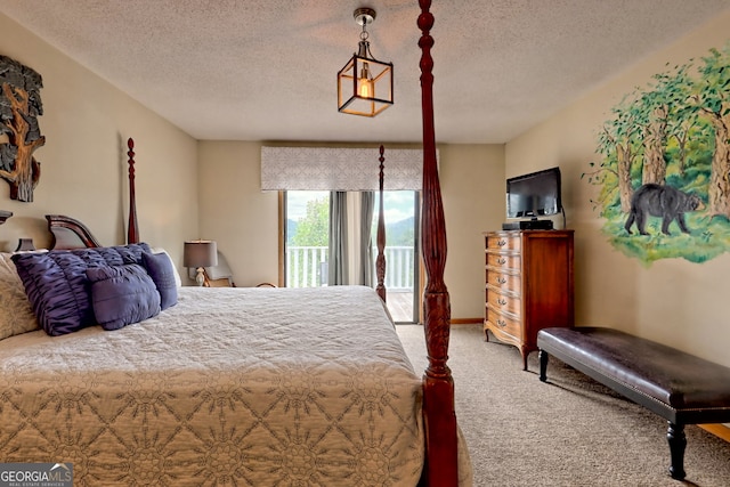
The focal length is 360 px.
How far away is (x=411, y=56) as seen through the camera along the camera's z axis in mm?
2467

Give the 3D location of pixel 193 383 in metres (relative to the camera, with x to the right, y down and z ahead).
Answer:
(-0.56, 0.46, 1.17)

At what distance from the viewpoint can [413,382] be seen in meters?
1.18

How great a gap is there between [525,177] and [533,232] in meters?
0.93

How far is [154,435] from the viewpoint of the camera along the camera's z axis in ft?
3.68

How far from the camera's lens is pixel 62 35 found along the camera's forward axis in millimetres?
2230

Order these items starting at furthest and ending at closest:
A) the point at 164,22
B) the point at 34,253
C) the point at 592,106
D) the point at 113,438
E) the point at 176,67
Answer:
the point at 592,106, the point at 176,67, the point at 164,22, the point at 34,253, the point at 113,438

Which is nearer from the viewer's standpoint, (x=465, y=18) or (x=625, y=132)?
(x=465, y=18)

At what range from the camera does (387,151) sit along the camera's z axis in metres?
4.73

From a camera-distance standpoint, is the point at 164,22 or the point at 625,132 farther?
the point at 625,132

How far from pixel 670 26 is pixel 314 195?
4.15m

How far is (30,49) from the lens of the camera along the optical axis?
2191 mm

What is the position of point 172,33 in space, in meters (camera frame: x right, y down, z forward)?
(-1.18, -1.29, 2.19)

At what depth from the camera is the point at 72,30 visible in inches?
85.4

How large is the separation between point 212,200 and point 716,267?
4.90 metres

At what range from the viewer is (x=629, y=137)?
2791 mm

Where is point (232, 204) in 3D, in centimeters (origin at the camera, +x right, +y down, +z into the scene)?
(-176, -51, 472)

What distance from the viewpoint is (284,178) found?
4.64 m

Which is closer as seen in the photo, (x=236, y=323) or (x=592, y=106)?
(x=236, y=323)

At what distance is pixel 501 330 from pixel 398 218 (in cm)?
249

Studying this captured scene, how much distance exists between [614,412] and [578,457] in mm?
701

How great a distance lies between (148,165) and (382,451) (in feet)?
11.6

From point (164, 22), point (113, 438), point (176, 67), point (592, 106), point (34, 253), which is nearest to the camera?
point (113, 438)
